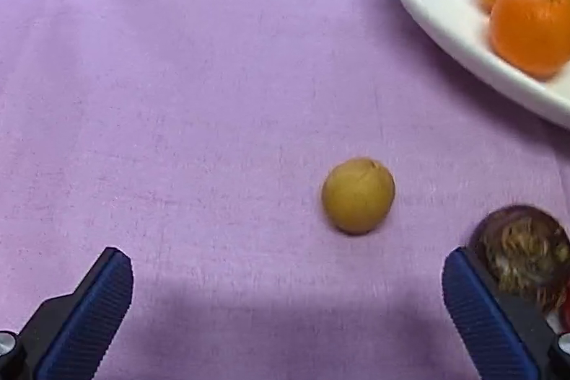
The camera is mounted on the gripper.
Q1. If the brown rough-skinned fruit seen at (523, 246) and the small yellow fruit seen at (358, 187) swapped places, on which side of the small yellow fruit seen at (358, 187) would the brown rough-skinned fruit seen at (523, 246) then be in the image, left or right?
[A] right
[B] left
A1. B

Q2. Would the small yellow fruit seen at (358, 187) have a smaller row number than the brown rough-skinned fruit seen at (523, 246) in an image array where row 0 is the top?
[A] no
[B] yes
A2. B

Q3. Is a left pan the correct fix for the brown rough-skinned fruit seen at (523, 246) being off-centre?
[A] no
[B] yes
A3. A

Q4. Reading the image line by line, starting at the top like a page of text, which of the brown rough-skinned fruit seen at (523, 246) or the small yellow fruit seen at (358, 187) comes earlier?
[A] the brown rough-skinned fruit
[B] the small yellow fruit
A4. B

